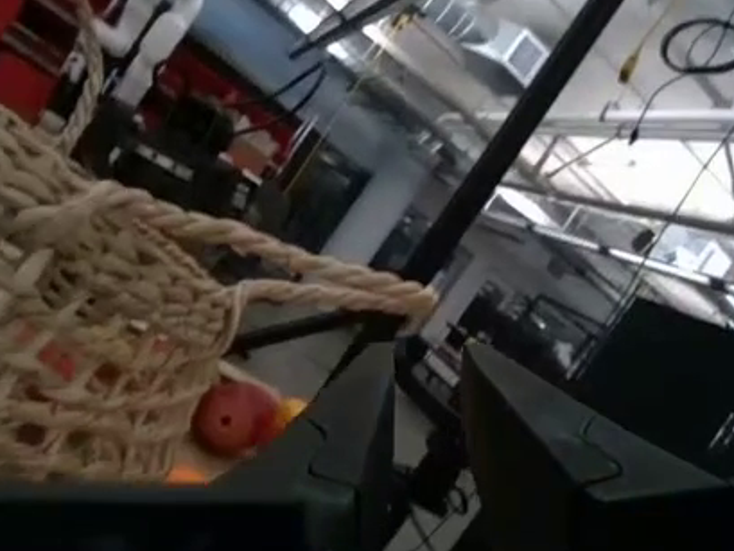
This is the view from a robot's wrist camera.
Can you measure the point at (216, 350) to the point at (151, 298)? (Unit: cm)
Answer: 6.7 cm
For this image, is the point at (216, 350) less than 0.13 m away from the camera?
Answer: No
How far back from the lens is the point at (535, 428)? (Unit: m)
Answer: 0.071 m
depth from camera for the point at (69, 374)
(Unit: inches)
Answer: 9.3 in
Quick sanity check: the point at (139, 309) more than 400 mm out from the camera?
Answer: No
